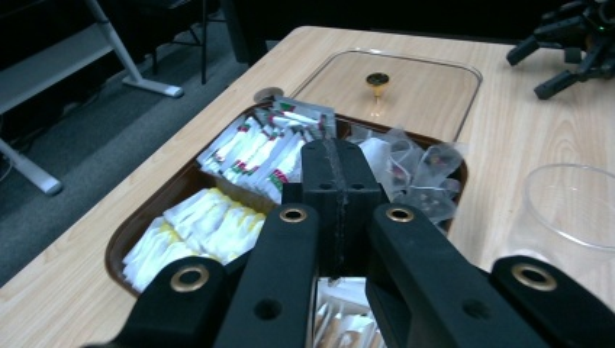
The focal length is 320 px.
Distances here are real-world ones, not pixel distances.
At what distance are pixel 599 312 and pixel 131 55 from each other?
8.045ft

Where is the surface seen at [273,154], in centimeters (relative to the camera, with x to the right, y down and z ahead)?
(-3.2, -1.9, 31.2)

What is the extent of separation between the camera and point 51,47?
1690 millimetres

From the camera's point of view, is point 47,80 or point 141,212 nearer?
point 141,212

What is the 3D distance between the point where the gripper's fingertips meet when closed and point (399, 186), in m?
0.173

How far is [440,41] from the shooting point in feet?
1.809

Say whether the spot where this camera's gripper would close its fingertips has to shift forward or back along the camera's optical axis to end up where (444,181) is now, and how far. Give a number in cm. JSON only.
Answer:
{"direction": "forward", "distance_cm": 15.9}

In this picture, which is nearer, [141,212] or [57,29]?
[141,212]

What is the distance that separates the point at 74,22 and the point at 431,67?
203.7cm

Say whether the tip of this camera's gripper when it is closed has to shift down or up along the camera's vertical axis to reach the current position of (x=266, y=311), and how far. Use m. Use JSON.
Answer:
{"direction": "down", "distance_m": 0.017}

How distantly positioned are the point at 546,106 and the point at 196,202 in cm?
44.5

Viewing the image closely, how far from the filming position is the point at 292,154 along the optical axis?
1.017 feet

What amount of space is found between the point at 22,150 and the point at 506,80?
218.6cm

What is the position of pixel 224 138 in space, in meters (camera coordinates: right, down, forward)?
(-0.092, -0.039, 0.353)

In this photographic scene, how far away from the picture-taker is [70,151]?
1598 mm

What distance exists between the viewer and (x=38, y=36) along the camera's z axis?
161.6cm

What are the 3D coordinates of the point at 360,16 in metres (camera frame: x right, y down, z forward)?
(0.174, -0.501, 0.998)

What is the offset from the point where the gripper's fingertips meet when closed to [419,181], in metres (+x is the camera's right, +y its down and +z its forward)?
(0.086, 0.001, 0.153)

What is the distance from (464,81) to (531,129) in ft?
0.403

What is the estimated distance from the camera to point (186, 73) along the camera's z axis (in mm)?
1996

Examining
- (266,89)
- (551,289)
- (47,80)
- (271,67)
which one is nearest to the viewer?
(551,289)

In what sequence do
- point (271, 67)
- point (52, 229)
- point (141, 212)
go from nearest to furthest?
point (141, 212) → point (271, 67) → point (52, 229)

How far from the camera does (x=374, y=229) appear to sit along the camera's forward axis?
0.078m

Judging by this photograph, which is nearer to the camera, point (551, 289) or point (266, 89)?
point (551, 289)

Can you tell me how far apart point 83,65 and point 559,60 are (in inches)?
84.26

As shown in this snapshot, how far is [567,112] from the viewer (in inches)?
15.29

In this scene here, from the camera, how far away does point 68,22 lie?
1704mm
